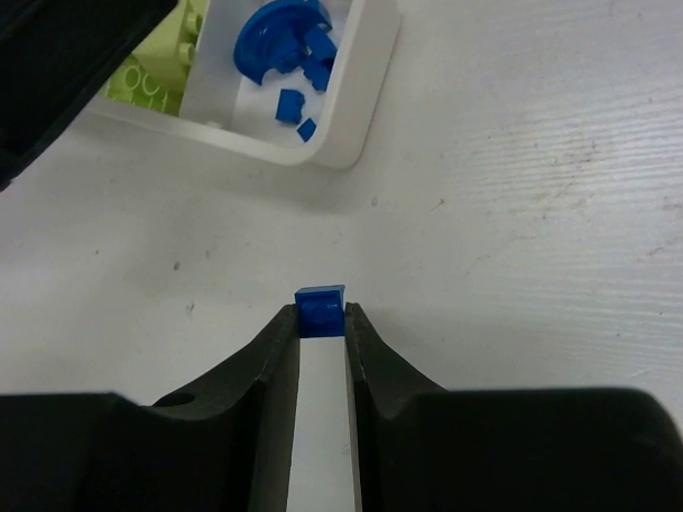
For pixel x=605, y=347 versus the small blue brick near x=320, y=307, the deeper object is pixel x=605, y=347.
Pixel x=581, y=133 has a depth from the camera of eighteen centimetres.
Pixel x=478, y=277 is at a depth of twenty centimetres.
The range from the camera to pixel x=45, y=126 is thirteen centimetres.
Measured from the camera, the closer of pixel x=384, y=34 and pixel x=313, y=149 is pixel x=313, y=149.
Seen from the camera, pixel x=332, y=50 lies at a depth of twenty-one centimetres.
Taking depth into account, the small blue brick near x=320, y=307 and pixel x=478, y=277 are nine centimetres apart.
